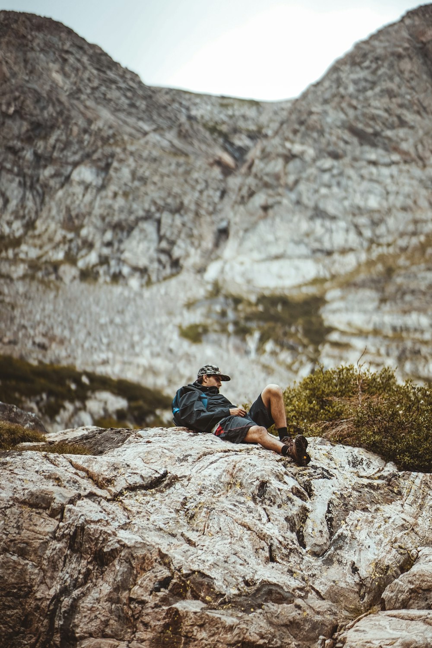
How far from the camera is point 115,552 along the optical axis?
26.9 feet

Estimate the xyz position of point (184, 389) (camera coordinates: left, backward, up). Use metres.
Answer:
(0.79, -12.52, -1.62)

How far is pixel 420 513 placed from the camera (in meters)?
10.3

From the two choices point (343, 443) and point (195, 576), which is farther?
point (343, 443)

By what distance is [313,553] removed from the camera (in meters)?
9.00

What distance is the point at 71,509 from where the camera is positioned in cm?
852

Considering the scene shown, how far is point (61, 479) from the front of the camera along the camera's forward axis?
29.8 ft

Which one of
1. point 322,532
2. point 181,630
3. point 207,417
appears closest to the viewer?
point 181,630

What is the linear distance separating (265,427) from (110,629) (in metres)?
5.65

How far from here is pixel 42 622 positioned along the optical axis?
7699 mm

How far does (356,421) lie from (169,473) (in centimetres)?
602

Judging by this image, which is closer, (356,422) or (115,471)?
(115,471)

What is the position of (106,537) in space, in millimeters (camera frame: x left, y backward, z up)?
(1803, -8281, -3517)

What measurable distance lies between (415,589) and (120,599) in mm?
4674

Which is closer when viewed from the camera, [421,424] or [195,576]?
[195,576]

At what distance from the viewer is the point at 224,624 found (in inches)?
295

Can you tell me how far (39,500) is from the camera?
338 inches

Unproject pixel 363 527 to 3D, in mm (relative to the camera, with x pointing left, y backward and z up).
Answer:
(-2797, -9539, -3854)

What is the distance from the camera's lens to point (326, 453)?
1179 cm

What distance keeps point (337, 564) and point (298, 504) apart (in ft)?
4.09

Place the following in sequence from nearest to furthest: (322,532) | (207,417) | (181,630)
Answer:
1. (181,630)
2. (322,532)
3. (207,417)

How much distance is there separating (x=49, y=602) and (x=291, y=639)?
375 cm

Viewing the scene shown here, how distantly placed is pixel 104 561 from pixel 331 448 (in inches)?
244
